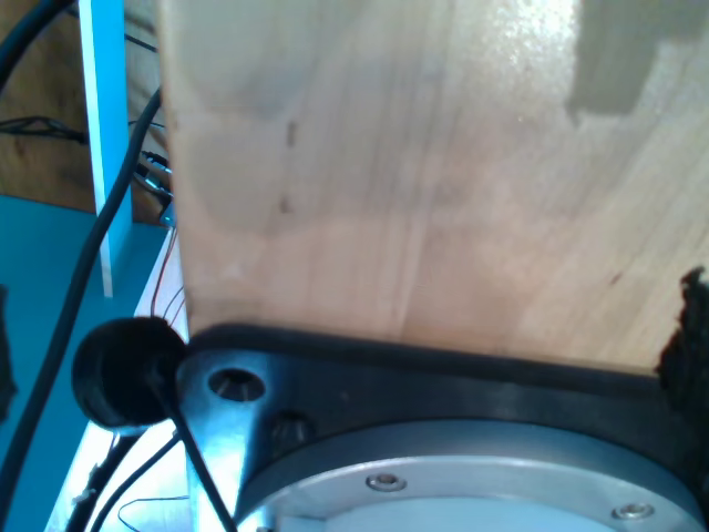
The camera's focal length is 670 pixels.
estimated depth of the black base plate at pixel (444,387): 5.4 in
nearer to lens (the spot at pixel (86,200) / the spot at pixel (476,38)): the spot at pixel (476,38)
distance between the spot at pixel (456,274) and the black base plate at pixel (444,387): 1.1 in
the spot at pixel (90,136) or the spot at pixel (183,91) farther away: the spot at pixel (90,136)
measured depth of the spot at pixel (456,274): 4.8 in
